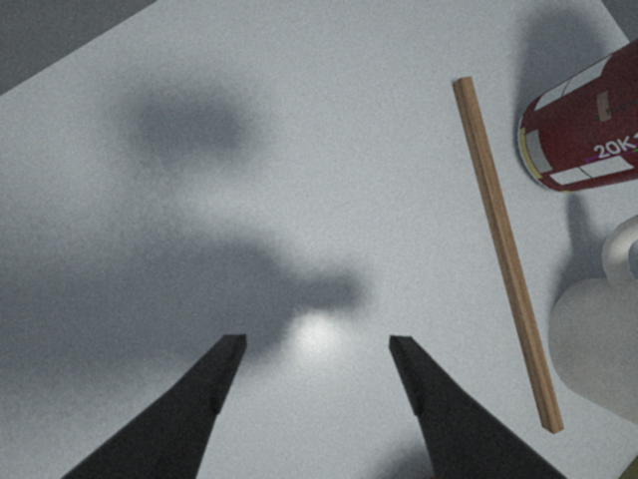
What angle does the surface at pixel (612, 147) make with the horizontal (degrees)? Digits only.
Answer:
90
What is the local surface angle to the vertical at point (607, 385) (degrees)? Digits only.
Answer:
3
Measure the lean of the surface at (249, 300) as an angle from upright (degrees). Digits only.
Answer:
90
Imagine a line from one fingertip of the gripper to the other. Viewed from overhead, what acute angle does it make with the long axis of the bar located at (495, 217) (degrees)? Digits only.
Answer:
75
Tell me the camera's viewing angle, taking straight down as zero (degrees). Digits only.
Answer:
11
